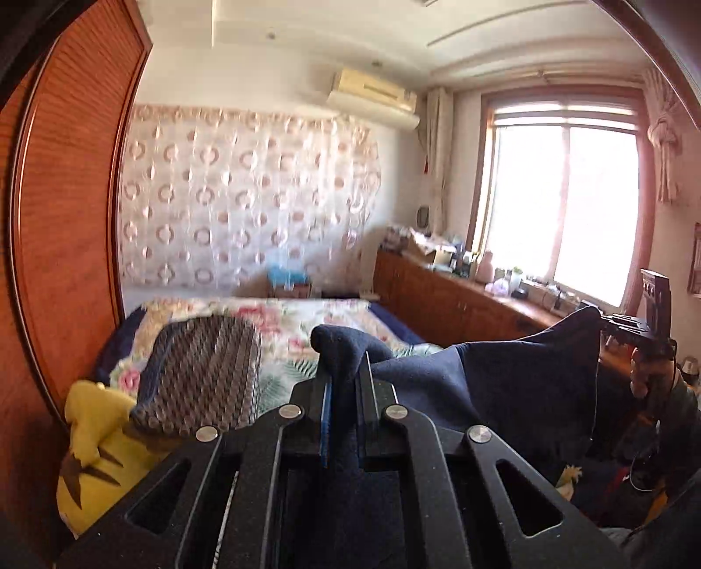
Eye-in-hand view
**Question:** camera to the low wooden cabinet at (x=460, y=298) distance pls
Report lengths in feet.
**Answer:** Roughly 5.6 feet from the viewpoint.

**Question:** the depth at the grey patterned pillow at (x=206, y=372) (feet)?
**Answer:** It's roughly 1.3 feet from the lens.

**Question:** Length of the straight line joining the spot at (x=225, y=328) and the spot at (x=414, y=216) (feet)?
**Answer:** The distance is about 8.1 feet.

